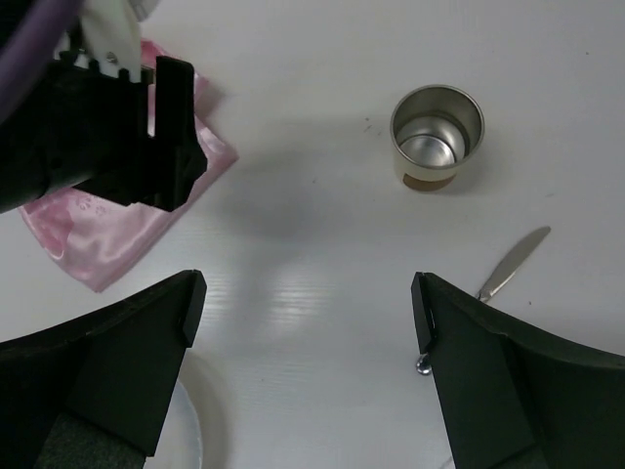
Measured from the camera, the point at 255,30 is 0.447 metres away.
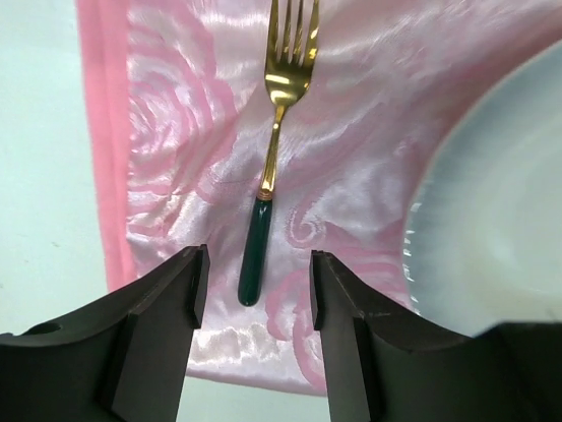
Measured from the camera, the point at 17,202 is 0.253 metres away.
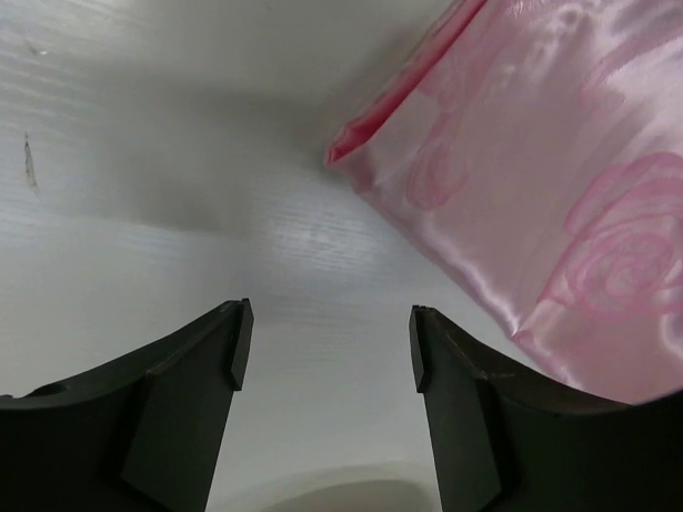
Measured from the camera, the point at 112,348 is 0.172 metres away.
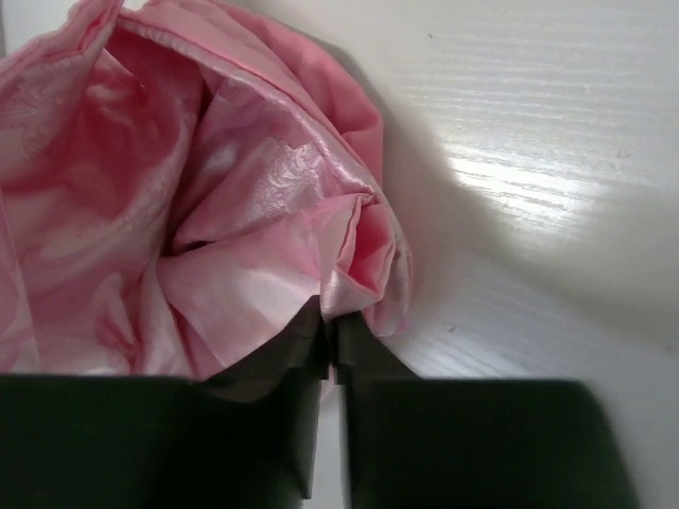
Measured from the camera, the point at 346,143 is 0.156 metres away.
